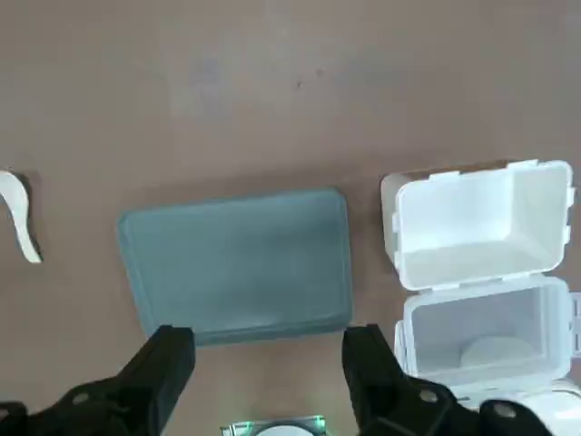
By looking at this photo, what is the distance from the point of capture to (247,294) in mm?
575

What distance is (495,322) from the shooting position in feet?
1.996

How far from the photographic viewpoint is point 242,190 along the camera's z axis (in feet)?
1.735

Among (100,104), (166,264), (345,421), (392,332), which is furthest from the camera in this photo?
(345,421)

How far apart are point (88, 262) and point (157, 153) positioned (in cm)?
21.6

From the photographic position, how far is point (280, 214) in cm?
53.5

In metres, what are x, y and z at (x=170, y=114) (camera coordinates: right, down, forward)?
(-0.174, -0.151, 0.495)

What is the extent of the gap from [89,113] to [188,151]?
0.145 m

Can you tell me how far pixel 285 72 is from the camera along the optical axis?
1.575 ft

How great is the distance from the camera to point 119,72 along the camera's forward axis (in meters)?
0.476

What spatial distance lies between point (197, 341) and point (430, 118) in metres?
0.511

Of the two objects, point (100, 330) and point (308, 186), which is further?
point (100, 330)

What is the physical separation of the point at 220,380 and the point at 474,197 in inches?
21.01

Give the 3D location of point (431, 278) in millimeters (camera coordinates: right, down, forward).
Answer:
(190, 78, 482)

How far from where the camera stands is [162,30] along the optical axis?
462mm

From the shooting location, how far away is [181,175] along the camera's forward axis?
521 millimetres

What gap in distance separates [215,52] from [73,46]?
0.625 feet

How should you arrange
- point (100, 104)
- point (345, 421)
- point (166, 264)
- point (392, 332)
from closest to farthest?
point (100, 104) < point (166, 264) < point (392, 332) < point (345, 421)

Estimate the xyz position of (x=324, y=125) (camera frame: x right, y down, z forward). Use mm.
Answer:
(45, -137, 503)

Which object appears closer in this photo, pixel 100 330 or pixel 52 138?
pixel 52 138

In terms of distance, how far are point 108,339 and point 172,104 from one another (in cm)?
41.5

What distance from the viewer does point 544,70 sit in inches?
19.12

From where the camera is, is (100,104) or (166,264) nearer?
(100,104)
